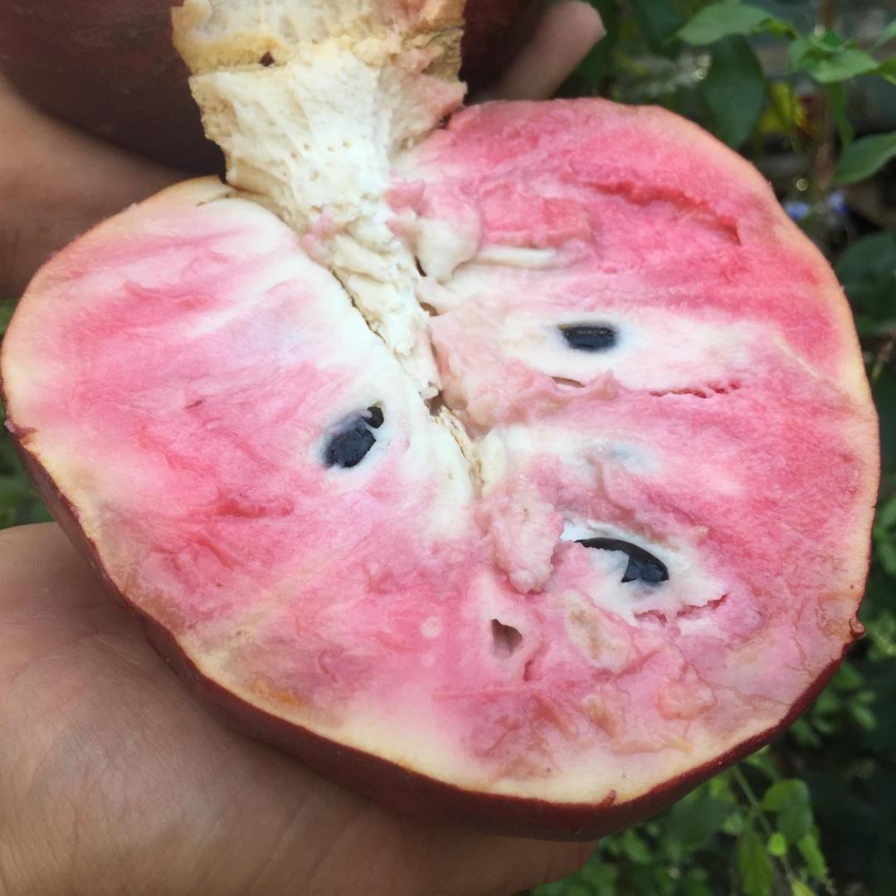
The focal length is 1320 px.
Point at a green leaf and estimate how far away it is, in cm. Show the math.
Location: (734, 90)
Edges: (734, 36), (735, 148)
Apparent size = √((735 − 734)² + (148 − 36)²) = 112 px
Real size ≈ 4.0 cm
Depth = focal length × real size ÷ apparent size = 1320 × 4.0 ÷ 112 = 47.1 cm
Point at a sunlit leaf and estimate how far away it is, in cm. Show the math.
Location: (837, 65)
Edges: (795, 67), (877, 63)
Apparent size = √((877 − 795)² + (67 − 63)²) = 82 px
Real size ≈ 2.7 cm
Depth = focal length × real size ÷ apparent size = 1320 × 2.7 ÷ 82 = 43.5 cm
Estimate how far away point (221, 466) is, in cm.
35.7
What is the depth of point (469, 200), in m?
0.423
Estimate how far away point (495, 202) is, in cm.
42.2
